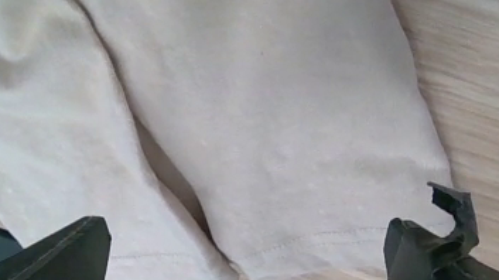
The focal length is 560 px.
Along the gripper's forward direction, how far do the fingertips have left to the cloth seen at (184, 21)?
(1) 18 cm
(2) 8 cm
2

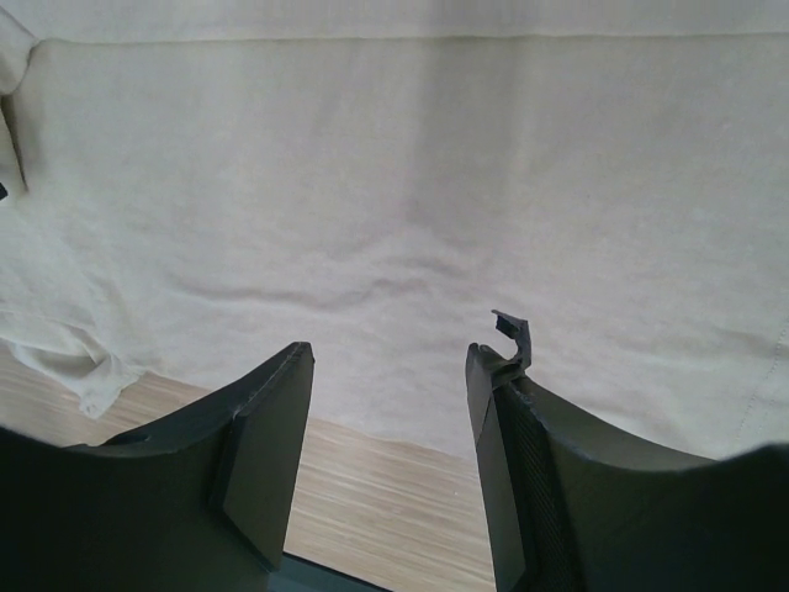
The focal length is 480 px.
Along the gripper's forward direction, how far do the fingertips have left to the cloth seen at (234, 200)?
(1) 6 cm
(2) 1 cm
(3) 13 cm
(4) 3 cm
3

